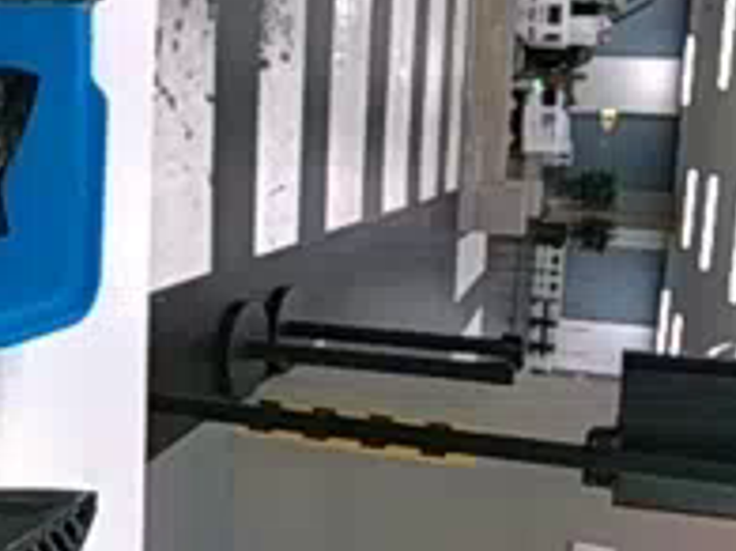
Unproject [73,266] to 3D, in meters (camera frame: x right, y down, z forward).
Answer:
(-0.148, -0.005, 0.419)

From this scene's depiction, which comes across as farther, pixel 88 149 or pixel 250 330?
pixel 250 330

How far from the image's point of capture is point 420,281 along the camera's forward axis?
5.453 m

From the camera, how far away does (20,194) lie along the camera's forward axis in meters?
0.416

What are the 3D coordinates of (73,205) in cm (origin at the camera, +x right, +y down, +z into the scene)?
(-14.8, -3.5, 41.6)

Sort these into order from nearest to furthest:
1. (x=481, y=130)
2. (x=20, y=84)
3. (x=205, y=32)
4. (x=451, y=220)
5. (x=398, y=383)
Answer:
(x=20, y=84) < (x=205, y=32) < (x=398, y=383) < (x=451, y=220) < (x=481, y=130)

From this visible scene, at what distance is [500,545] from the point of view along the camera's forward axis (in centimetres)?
251.3

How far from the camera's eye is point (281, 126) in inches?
113.48

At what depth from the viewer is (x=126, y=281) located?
0.601 metres

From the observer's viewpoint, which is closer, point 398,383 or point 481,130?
point 398,383

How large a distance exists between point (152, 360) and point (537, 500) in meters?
1.202

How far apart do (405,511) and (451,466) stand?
216 mm

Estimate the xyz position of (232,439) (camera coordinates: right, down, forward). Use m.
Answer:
(-0.440, 0.535, 2.699)

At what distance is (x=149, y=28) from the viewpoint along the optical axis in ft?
1.960

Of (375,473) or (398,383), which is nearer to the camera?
(375,473)

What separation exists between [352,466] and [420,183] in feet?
9.401

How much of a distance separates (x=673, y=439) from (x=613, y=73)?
10385 millimetres

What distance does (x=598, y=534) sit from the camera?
7.951ft

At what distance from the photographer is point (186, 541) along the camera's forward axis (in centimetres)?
244.3

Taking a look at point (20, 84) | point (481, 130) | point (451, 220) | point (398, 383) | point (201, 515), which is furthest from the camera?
point (481, 130)

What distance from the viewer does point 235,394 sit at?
8.703 ft

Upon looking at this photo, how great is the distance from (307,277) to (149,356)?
3.941 feet

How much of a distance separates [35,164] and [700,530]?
7.764 feet
